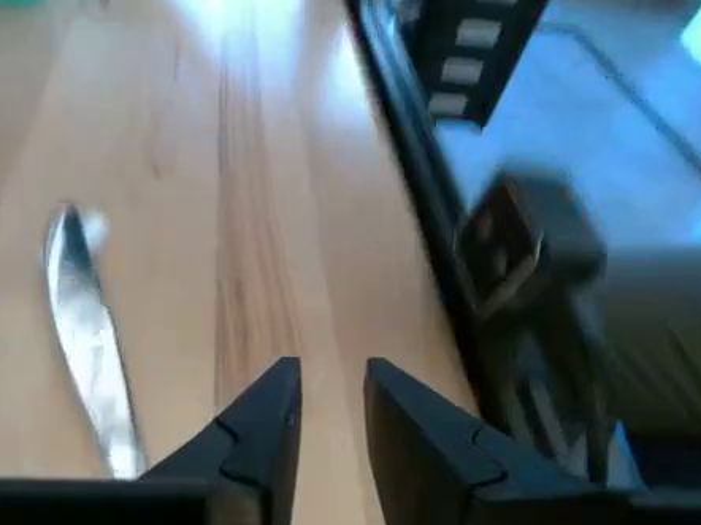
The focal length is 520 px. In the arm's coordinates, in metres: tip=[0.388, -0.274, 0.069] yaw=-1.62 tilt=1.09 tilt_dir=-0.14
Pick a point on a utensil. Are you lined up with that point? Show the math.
Utensil: at (88, 349)
Spot straight below the gripper: (276, 501)
Error right in the picture: about -0.070 m
Error up in the picture: about 0.051 m
Picture right, in the arm's axes = (cos(yaw), sin(yaw)) = (cos(-1.62), sin(-1.62)) = (-0.049, -0.999)
Picture up, in the arm's axes = (-sin(yaw), cos(yaw)) = (0.999, -0.049)
Move = error right * picture right + error up * picture up = -0.070 * (-0.049, -0.999) + 0.051 * (0.999, -0.049) = (0.054, 0.067) m
Target = tip + move = (0.388, -0.274) + (0.054, 0.067) = (0.442, -0.207) m
Distance to move = sqrt(0.054^2 + 0.067^2) = 0.086 m
Lined up (within 0.02 m)? 0.086 >= 0.02, so no
